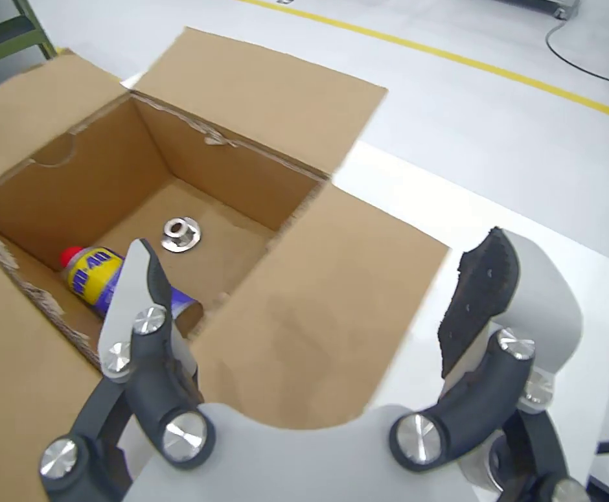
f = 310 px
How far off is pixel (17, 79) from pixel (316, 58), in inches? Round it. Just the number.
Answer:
74
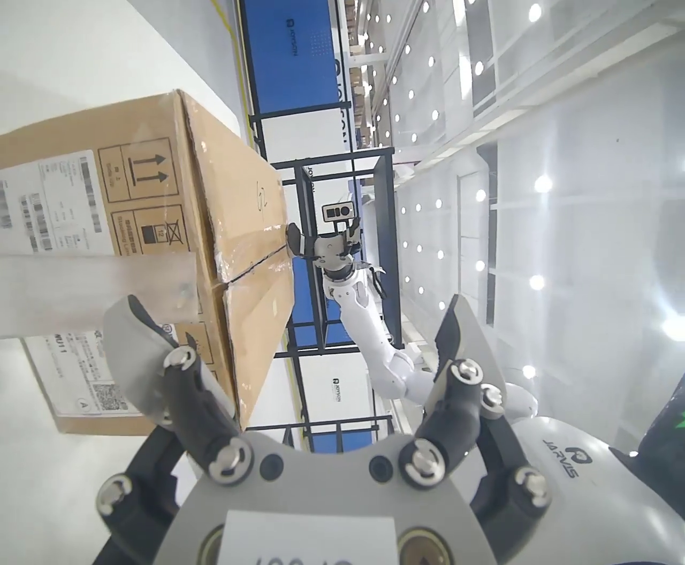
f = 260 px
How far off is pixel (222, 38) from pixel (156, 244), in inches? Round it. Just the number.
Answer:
127
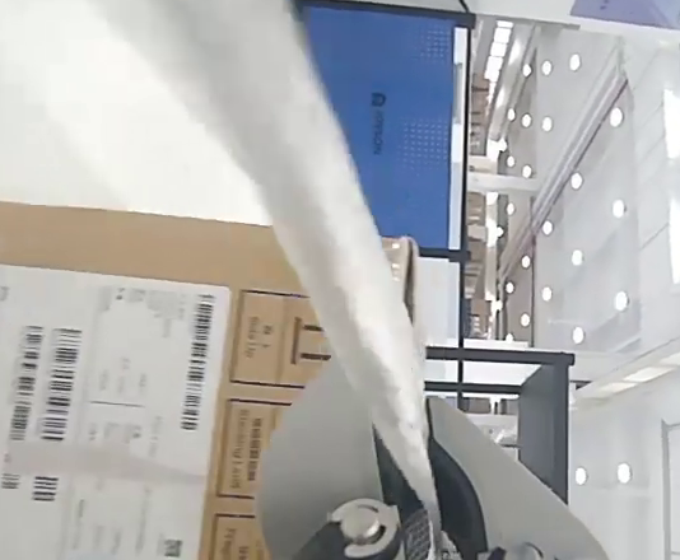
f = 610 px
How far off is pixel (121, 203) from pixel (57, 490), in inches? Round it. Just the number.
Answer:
8
